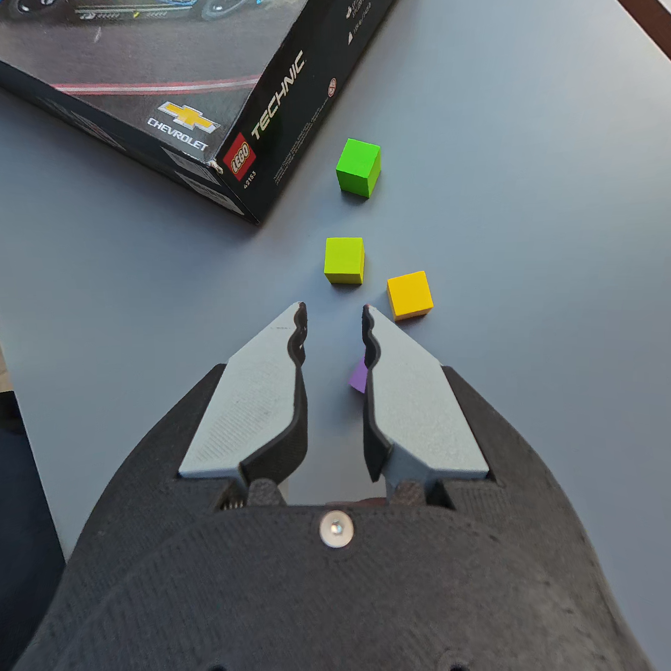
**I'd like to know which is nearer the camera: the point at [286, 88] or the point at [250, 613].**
The point at [250, 613]

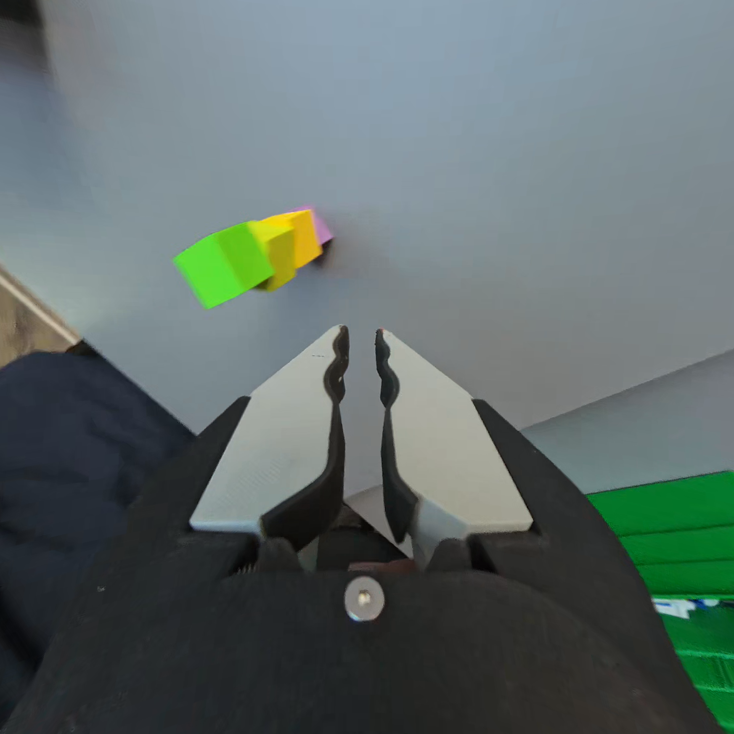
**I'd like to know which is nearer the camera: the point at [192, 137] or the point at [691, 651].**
The point at [192, 137]

